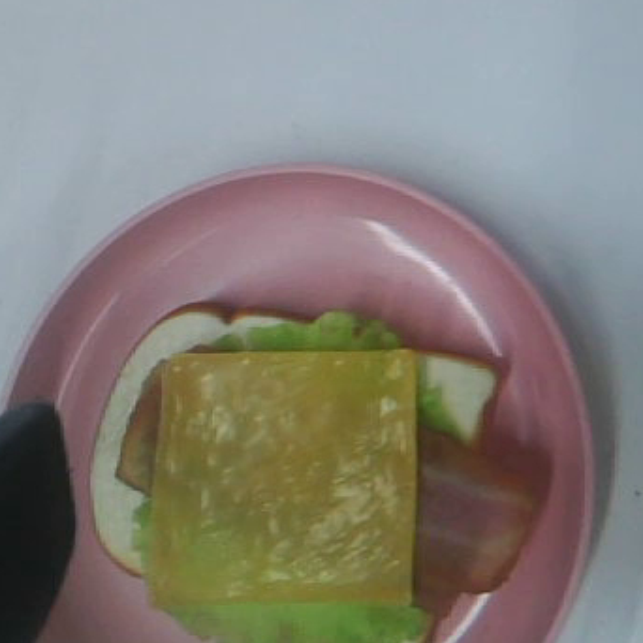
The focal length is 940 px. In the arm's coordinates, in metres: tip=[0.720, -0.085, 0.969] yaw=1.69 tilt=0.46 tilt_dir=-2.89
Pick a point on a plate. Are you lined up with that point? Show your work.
Plate: at (292, 239)
Going straight down, the gripper lands at: (433, 350)
Offset right in the picture ≈ -0.055 m
Offset up in the picture ≈ 0.040 m
Picture right, in the arm's axes = (cos(yaw), sin(yaw)) = (cos(1.69), sin(1.69)) = (-0.119, 0.993)
Picture up, in the arm's axes = (-sin(yaw), cos(yaw)) = (-0.993, -0.119)
Move = offset right × picture right + offset up × picture up = -0.055 × (-0.119, 0.993) + 0.040 × (-0.993, -0.119) = (-0.033, -0.059) m
New position = tip + move = (0.720, -0.085) + (-0.033, -0.059) = (0.687, -0.144) m
Length of the move = √((-0.033)² + (-0.059)²) = 0.068 m
Lined up (within 0.02 m)? 0.068 ≥ 0.02, so no
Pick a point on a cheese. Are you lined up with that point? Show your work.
Cheese: at (284, 474)
Going straight down, the gripper lands at: (433, 350)
Offset right in the picture ≈ -0.049 m
Offset up in the picture ≈ -0.040 m
Picture right, in the arm's axes = (cos(yaw), sin(yaw)) = (cos(1.69), sin(1.69)) = (-0.119, 0.993)
Picture up, in the arm's axes = (-sin(yaw), cos(yaw)) = (-0.993, -0.119)
Move = offset right × picture right + offset up × picture up = -0.049 × (-0.119, 0.993) + (-0.040) × (-0.993, -0.119) = (0.046, -0.044) m
New position = tip + move = (0.720, -0.085) + (0.046, -0.044) = (0.766, -0.129) m
Length of the move = √(0.046² + (-0.044)²) = 0.064 m
Lined up (within 0.02 m)? 0.064 ≥ 0.02, so no
